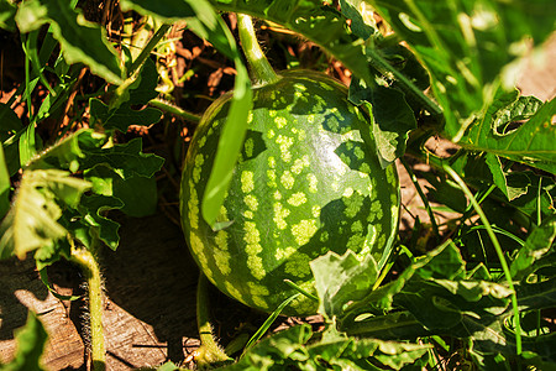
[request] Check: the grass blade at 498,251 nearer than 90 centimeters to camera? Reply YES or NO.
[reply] YES
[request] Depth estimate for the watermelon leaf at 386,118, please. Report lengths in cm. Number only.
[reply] 60.0
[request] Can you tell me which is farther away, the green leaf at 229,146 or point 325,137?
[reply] point 325,137
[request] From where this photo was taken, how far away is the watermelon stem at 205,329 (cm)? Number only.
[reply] 66.5
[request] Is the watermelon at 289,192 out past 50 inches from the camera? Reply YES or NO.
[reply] NO
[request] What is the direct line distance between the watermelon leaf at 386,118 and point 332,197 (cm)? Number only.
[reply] 6.4
